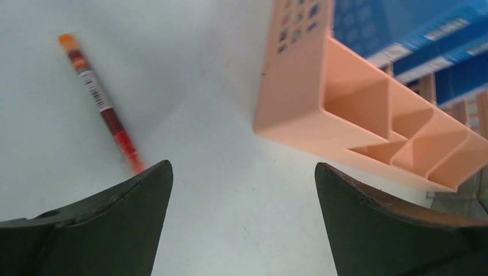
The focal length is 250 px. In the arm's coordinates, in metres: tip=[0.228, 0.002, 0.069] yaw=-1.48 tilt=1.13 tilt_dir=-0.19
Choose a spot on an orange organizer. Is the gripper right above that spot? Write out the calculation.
Orange organizer: at (336, 100)
Going straight down, the gripper lands at: (201, 172)
Error right in the image ~ 0.140 m
Error up in the image ~ 0.080 m
Image right, in the arm's axes = (cos(yaw), sin(yaw)) = (cos(-1.48), sin(-1.48)) = (0.091, -0.996)
Image up, in the arm's axes = (-sin(yaw), cos(yaw)) = (0.996, 0.091)
Move = error right * image right + error up * image up = 0.140 * (0.091, -0.996) + 0.080 * (0.996, 0.091) = (0.092, -0.132) m
New position = tip + move = (0.228, 0.002) + (0.092, -0.132) = (0.320, -0.130) m
Distance to move = sqrt(0.092**2 + (-0.132)**2) = 0.161 m
Lined up (within 0.02 m)? 0.161 >= 0.02, so no
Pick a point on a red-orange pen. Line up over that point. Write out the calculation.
Red-orange pen: at (68, 42)
Going straight down, the gripper lands at: (201, 172)
Error right in the image ~ -0.101 m
Error up in the image ~ 0.088 m
Image right, in the arm's axes = (cos(yaw), sin(yaw)) = (cos(-1.48), sin(-1.48)) = (0.091, -0.996)
Image up, in the arm's axes = (-sin(yaw), cos(yaw)) = (0.996, 0.091)
Move = error right * image right + error up * image up = -0.101 * (0.091, -0.996) + 0.088 * (0.996, 0.091) = (0.078, 0.109) m
New position = tip + move = (0.228, 0.002) + (0.078, 0.109) = (0.306, 0.111) m
Distance to move = sqrt(0.078**2 + 0.109**2) = 0.134 m
Lined up before the move (within 0.02 m)? 0.134 >= 0.02, so no
